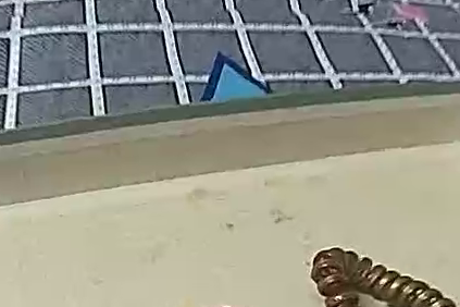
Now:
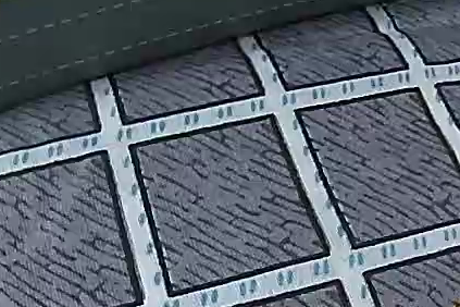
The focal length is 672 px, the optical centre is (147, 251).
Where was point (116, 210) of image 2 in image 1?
out of view
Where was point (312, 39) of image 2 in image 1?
out of view
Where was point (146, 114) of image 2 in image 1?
out of view
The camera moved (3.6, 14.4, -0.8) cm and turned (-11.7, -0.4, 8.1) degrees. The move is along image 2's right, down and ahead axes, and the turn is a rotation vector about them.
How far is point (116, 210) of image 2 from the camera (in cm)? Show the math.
Match in image 1: out of view, so can't triangulate
Estimated depth ≈ 14.1 cm
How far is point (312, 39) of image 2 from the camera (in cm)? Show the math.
Match in image 1: out of view, so can't triangulate
Estimated depth ≈ 16.5 cm
